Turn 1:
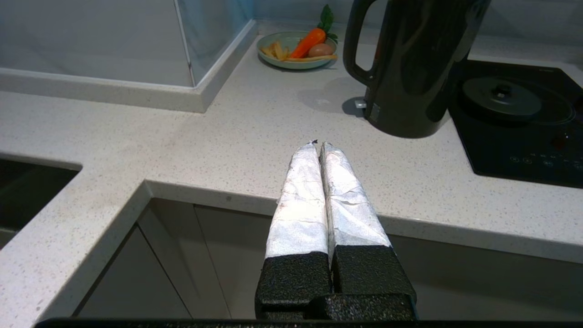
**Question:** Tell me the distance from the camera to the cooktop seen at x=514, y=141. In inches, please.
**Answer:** 19.9in

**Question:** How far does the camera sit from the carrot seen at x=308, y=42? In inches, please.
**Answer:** 27.9in

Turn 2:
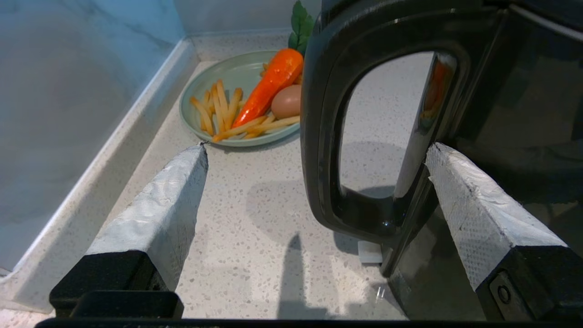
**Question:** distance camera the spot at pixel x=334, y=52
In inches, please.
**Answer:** 4.0in

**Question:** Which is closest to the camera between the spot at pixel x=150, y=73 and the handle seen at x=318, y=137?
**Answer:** the handle seen at x=318, y=137

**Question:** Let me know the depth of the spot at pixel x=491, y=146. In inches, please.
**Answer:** 4.6in

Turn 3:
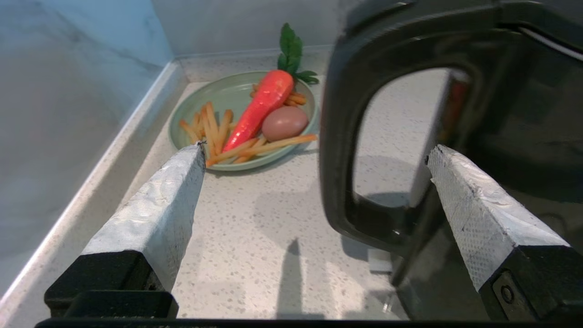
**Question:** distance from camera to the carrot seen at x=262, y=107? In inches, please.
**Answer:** 15.1in

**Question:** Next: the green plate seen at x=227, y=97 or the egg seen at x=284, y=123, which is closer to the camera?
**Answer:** the egg

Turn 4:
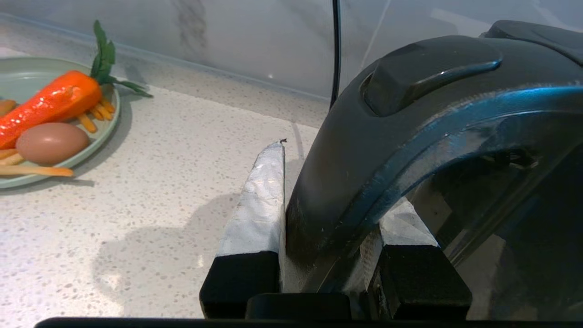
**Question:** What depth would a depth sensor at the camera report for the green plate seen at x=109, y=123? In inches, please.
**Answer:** 12.8in

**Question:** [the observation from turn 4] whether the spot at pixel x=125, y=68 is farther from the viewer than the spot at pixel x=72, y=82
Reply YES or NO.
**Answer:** YES

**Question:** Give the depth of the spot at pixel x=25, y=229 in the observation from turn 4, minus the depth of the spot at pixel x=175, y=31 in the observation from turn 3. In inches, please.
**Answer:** -7.8in

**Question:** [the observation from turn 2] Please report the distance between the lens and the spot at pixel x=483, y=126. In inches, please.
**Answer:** 4.6in

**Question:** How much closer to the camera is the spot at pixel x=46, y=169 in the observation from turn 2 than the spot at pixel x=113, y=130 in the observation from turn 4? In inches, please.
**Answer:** 3.4in

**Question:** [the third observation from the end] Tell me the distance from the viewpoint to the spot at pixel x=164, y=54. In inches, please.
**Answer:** 17.6in

